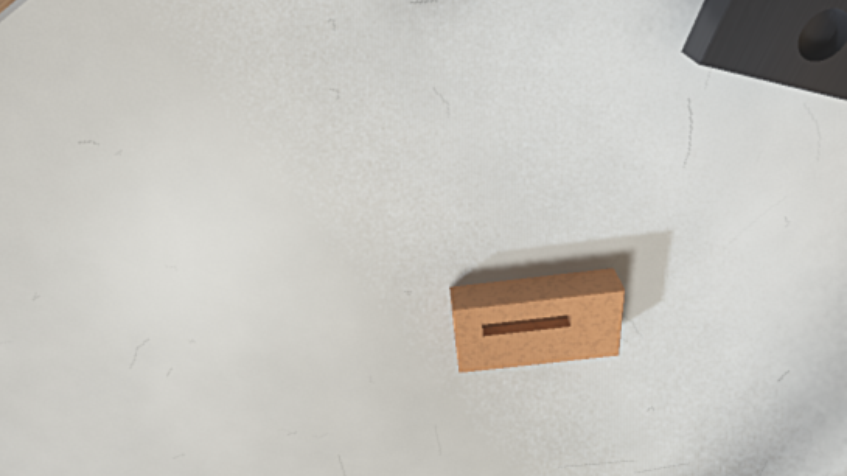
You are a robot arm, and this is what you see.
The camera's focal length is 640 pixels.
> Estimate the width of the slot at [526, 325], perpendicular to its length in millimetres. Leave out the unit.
6
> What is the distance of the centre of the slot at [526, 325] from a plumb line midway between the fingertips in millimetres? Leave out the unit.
67
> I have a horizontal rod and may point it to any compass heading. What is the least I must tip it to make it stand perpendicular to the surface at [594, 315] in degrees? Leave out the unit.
90
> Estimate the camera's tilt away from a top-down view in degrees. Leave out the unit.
30
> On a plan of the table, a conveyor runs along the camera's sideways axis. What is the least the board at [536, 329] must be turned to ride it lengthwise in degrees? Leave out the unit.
6
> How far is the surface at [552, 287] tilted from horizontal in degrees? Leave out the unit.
90
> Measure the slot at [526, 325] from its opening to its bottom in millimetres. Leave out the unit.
5
